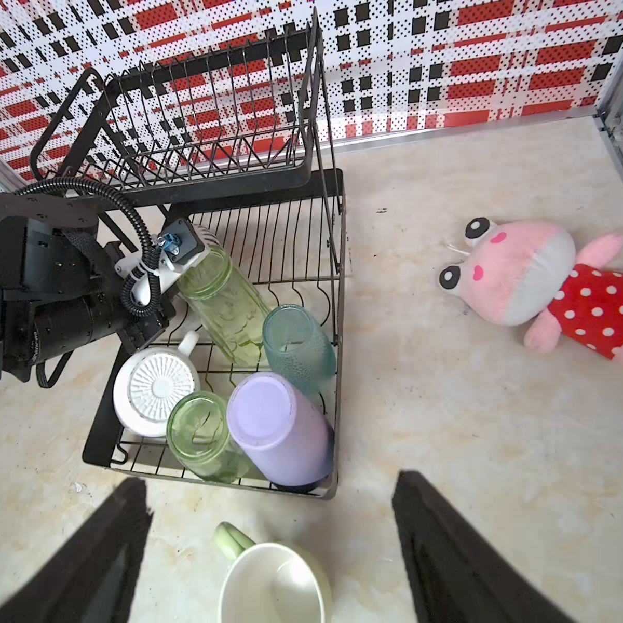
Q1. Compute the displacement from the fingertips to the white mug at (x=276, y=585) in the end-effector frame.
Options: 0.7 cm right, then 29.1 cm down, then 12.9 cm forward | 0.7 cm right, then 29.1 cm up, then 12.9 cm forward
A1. 0.7 cm right, then 29.1 cm down, then 12.9 cm forward

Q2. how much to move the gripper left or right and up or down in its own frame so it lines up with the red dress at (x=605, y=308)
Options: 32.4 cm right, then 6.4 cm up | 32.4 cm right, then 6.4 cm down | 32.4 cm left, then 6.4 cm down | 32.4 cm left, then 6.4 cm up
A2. 32.4 cm right, then 6.4 cm down

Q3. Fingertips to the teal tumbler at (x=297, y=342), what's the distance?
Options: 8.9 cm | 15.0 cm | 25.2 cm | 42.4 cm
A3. 25.2 cm

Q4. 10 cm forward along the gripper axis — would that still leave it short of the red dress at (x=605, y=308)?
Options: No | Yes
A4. Yes

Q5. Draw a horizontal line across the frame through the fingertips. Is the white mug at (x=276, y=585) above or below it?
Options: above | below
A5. below

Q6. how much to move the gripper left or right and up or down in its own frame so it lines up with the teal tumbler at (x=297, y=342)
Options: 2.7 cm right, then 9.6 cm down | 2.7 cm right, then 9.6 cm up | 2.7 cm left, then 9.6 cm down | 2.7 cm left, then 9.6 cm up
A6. 2.7 cm right, then 9.6 cm down

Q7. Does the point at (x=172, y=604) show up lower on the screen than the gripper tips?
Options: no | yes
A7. yes

